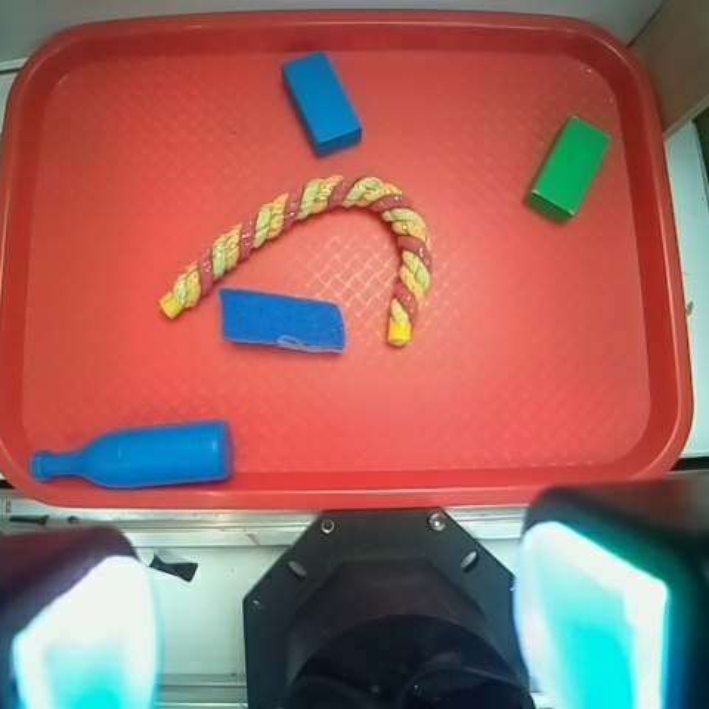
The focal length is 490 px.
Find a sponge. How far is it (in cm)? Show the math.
Pixel: (281, 319)
Edges: (222, 314), (344, 329)
Size in pixels = √((344 - 222)² + (329 - 314)²) = 123 px
Real size ≈ 6.7 cm
Depth = focal length × real size / size in pixels = 490 × 6.7 / 123 = 26.7 cm
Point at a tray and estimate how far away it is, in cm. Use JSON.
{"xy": [603, 429], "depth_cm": 28.2}
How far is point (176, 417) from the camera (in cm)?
28.2
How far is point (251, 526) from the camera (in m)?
0.279
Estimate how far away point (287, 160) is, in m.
0.293
